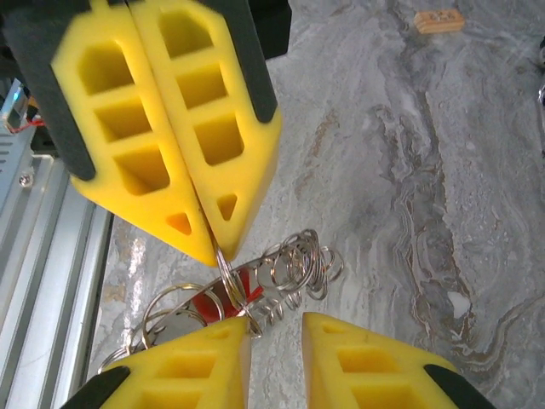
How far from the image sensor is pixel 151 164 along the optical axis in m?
0.081

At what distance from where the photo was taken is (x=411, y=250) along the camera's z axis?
296 millimetres

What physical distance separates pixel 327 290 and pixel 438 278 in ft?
0.327

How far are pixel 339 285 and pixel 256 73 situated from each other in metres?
0.229

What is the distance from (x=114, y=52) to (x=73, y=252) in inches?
9.96

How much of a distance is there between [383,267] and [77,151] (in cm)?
26.3

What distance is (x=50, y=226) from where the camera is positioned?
287 mm

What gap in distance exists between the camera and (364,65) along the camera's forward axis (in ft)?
1.356

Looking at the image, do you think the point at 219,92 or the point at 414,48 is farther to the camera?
the point at 414,48

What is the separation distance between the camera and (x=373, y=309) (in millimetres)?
269

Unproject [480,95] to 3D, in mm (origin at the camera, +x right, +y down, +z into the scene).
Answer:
(251, -132, 399)

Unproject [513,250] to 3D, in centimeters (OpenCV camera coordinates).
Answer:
(22.1, 4.2, 30.3)

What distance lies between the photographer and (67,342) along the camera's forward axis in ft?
0.800

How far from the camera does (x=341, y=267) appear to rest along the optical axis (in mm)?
283

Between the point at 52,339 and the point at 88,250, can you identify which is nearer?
the point at 52,339

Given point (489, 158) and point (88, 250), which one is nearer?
point (88, 250)

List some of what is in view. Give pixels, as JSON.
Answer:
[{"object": "keyring", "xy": [294, 266]}]

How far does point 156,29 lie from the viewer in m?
0.073
